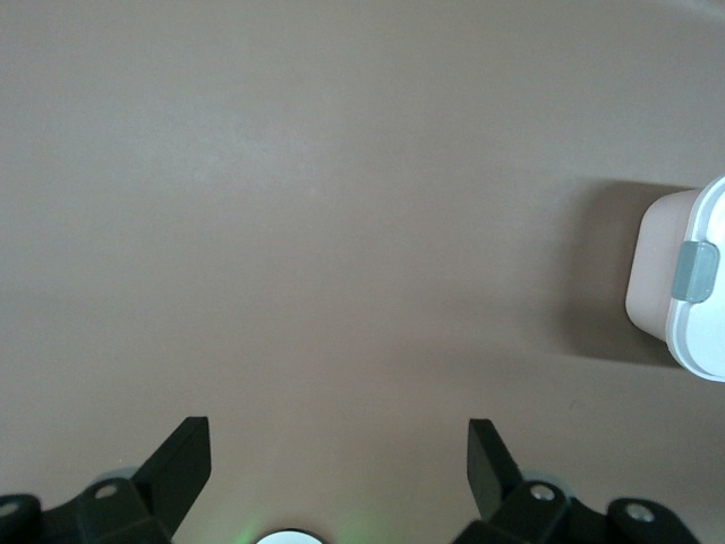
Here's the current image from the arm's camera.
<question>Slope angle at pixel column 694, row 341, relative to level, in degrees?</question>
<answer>1 deg</answer>
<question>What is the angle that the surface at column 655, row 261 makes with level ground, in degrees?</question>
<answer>80 deg</answer>
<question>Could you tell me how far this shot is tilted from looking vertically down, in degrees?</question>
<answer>7 deg</answer>
